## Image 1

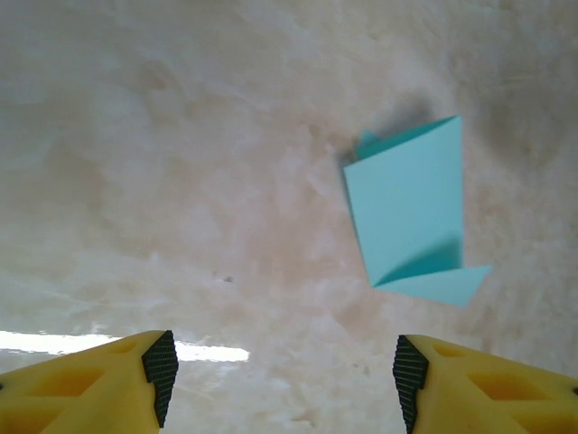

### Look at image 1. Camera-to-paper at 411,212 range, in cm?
26.6 cm

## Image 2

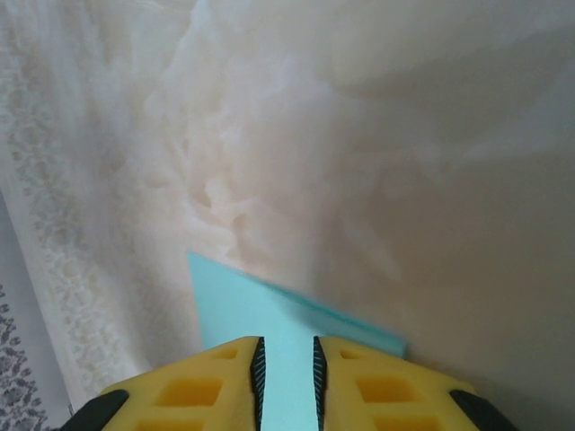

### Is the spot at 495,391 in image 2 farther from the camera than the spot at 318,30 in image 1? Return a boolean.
false

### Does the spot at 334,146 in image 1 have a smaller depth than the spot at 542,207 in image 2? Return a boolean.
false

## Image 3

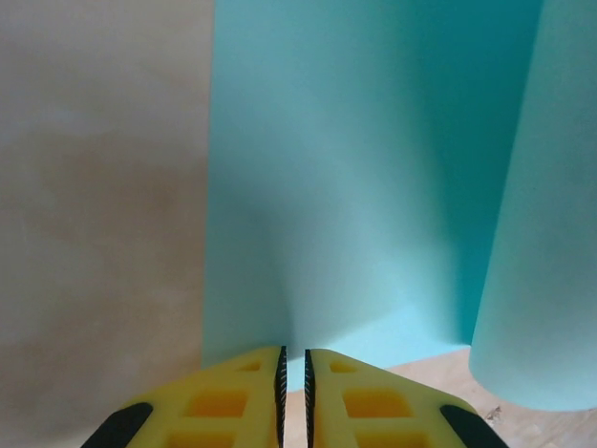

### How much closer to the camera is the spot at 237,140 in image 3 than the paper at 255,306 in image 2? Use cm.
4.7 cm

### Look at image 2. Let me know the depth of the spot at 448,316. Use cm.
7.1 cm

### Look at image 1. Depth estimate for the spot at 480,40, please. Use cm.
28.7 cm

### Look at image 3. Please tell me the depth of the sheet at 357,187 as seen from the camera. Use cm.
8.7 cm

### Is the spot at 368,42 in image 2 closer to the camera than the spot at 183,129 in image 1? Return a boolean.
true

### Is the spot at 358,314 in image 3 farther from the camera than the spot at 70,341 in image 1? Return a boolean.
false

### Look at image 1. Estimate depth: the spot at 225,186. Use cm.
19.2 cm

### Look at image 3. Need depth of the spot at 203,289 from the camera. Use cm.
8.0 cm

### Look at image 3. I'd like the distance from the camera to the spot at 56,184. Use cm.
6.2 cm

